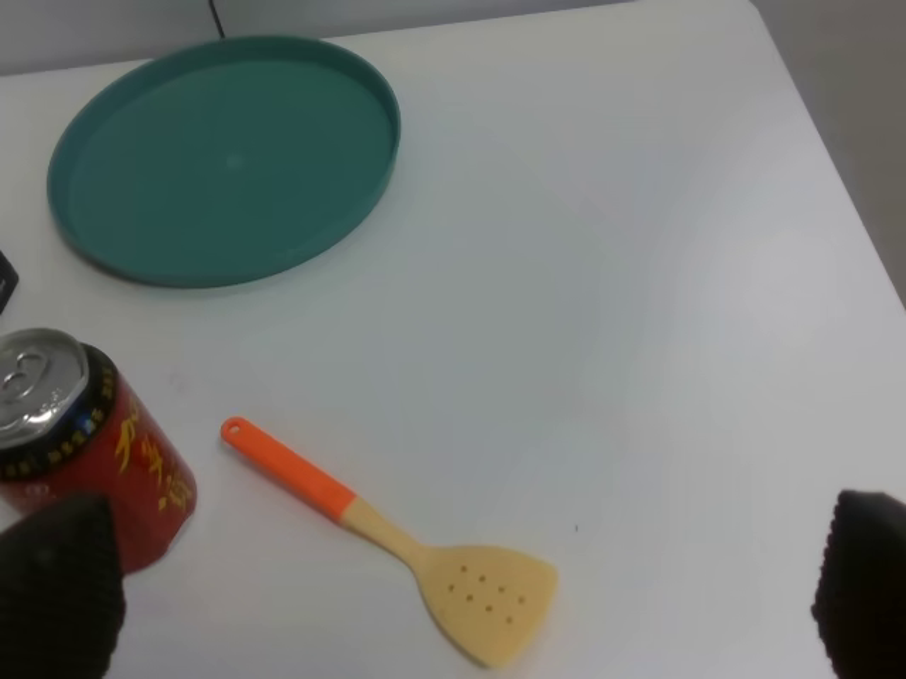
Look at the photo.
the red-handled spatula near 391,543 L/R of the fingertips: left
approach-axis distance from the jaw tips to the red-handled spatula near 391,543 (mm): 228
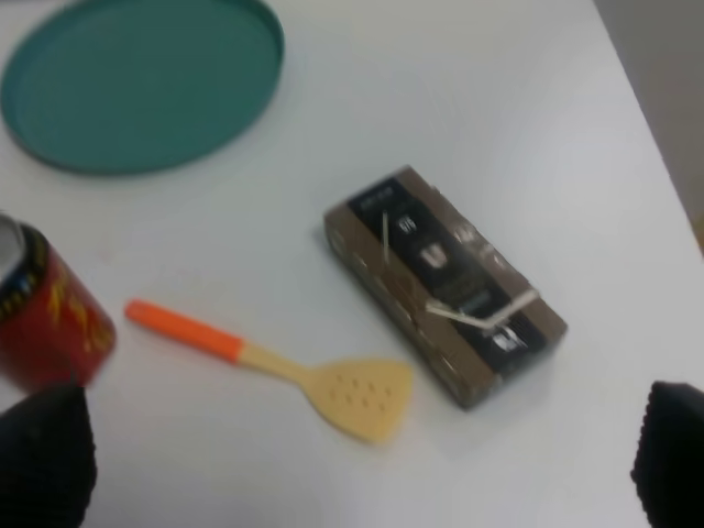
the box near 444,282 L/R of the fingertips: right
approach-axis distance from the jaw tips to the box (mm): 246
